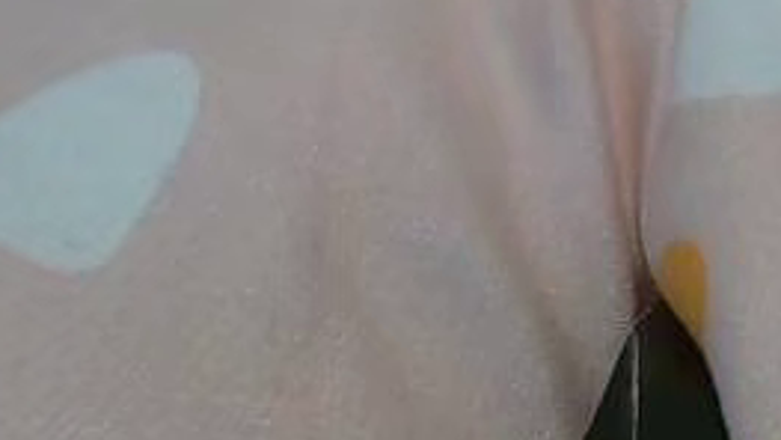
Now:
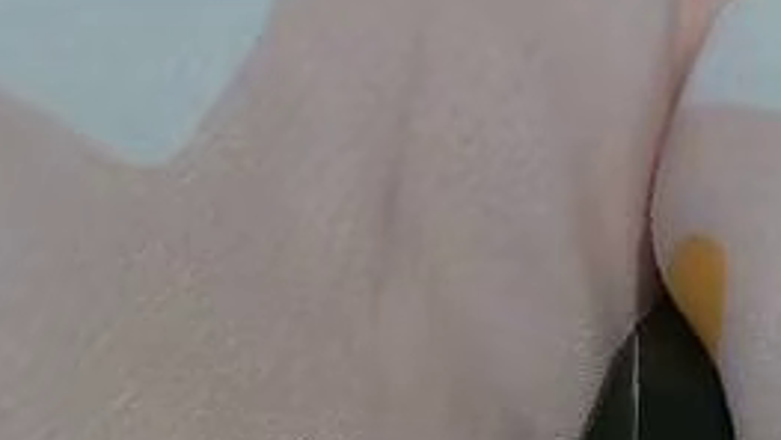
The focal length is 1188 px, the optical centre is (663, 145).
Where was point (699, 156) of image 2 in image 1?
moved
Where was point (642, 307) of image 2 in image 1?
moved
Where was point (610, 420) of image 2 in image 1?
on the gripper
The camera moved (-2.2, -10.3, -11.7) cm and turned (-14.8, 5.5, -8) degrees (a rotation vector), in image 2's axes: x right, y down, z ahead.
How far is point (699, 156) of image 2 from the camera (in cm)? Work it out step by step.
Same point in image 1: it moved, so can't triangulate
Estimated depth: about 9.5 cm
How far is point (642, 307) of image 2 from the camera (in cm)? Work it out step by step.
Same point in image 1: it moved, so can't triangulate
Estimated depth: about 9.3 cm
